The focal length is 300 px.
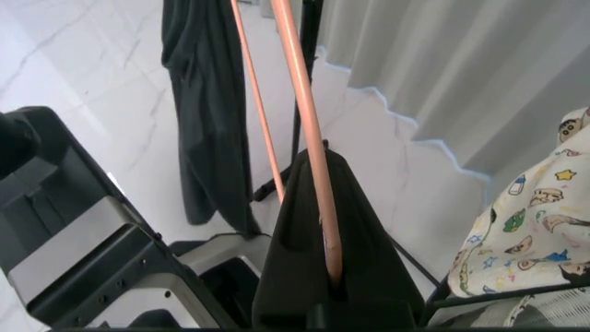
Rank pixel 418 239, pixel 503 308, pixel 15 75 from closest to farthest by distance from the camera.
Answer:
pixel 503 308
pixel 418 239
pixel 15 75

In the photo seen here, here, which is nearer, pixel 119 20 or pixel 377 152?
pixel 377 152

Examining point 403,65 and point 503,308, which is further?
point 403,65

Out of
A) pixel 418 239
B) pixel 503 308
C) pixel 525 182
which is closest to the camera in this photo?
pixel 525 182

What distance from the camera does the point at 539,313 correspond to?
75.0cm

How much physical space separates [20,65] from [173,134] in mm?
906

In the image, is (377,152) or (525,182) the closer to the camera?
(525,182)

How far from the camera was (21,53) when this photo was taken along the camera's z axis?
1493 mm

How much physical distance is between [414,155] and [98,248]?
1.294 m

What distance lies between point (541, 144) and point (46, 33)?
2358 mm

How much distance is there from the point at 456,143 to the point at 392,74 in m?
0.430

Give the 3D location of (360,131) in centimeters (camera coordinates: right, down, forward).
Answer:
(32.3, -16.9, 141.9)

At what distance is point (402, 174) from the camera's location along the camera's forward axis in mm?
1315

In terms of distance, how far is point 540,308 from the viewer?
74.1 cm

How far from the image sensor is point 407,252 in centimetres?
114.8

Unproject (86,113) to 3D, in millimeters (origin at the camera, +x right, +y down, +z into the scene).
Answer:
(-959, -245, 1351)

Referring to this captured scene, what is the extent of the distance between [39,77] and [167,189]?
0.925 m

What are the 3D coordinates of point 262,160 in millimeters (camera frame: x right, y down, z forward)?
(-137, -30, 1306)

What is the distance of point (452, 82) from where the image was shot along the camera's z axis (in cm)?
111.1

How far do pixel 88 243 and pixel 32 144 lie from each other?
0.172m

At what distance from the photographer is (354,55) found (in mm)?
1505

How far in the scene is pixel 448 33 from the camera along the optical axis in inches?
41.48

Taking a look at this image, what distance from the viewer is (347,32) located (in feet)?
4.644
